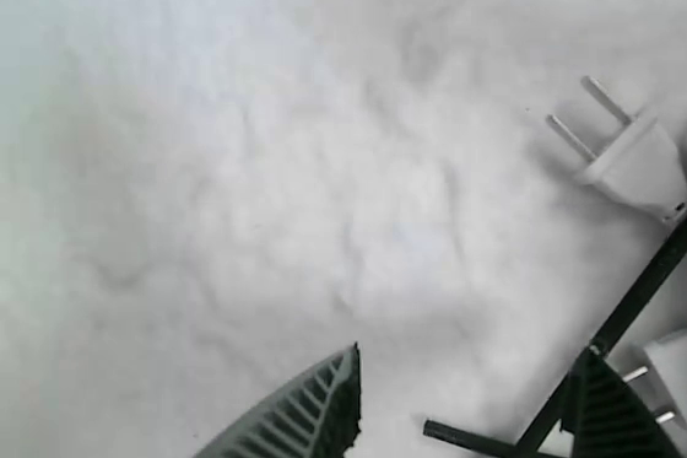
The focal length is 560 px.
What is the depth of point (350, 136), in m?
0.138
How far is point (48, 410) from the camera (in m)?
0.157
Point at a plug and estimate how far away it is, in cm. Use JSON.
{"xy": [639, 172], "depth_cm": 12.6}
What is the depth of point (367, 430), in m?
0.143
